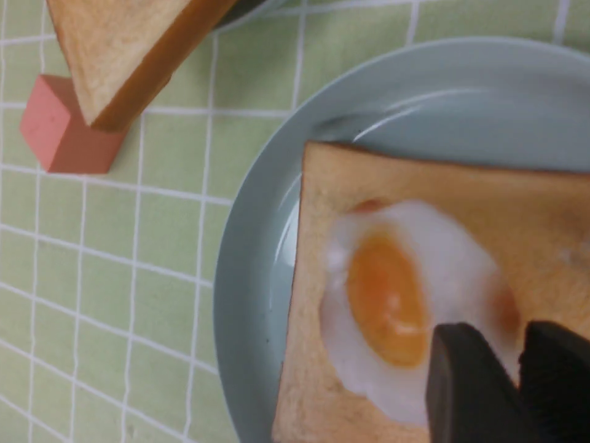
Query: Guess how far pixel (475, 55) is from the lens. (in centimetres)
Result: Around 17.1cm.
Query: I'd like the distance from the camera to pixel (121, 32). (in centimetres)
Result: Around 20.8cm.
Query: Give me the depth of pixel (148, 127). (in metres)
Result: Around 0.284m.
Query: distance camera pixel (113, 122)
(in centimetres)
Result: Around 22.5cm.
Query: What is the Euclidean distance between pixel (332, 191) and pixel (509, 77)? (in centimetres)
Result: Around 6.6cm.
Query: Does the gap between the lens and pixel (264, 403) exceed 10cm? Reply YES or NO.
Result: YES.
